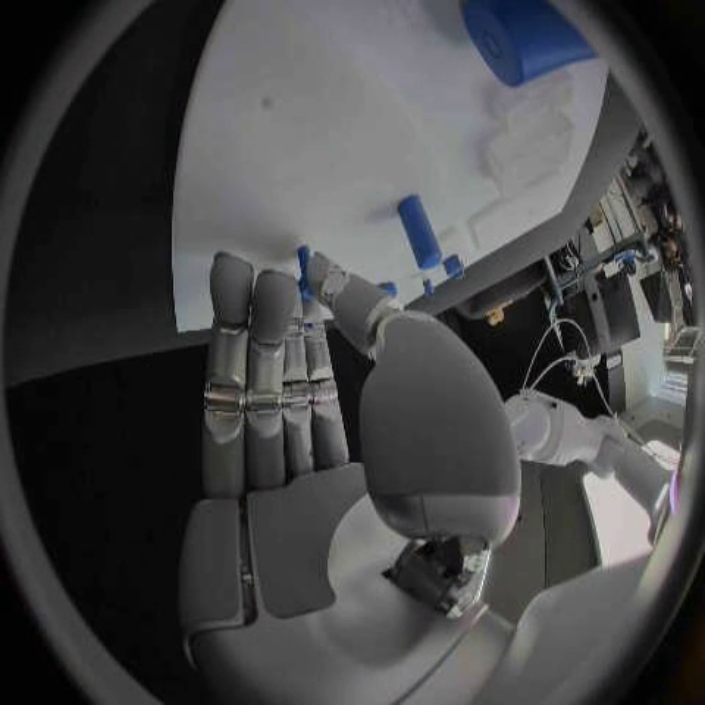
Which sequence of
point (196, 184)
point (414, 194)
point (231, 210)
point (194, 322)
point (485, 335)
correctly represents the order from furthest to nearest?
1. point (485, 335)
2. point (194, 322)
3. point (414, 194)
4. point (231, 210)
5. point (196, 184)

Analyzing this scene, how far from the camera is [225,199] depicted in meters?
0.08

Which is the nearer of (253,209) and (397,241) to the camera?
(253,209)

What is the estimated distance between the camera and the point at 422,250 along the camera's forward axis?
107 millimetres

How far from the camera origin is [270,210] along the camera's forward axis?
0.335 ft

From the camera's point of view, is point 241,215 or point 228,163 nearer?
point 228,163

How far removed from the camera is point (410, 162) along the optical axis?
0.321ft

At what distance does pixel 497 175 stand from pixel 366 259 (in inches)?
5.46

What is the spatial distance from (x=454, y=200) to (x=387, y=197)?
69mm

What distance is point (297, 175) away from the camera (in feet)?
0.29

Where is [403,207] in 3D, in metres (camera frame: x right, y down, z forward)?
(0.038, -0.077, 0.116)

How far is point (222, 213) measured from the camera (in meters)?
0.09

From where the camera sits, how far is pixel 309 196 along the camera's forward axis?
0.339 ft

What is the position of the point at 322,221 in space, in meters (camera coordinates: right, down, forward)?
(-0.017, -0.073, 0.126)

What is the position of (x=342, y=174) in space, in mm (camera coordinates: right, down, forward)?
(-2, -82, 96)

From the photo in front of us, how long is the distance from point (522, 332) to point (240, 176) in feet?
10.57

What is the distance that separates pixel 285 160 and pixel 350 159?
35 mm

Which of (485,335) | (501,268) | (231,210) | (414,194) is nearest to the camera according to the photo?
(231,210)

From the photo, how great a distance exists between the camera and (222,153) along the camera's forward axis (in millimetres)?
60

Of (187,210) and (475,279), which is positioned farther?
(475,279)

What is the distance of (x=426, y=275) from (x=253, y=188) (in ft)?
0.88

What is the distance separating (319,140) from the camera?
0.07 meters

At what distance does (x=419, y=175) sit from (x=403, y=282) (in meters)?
0.18
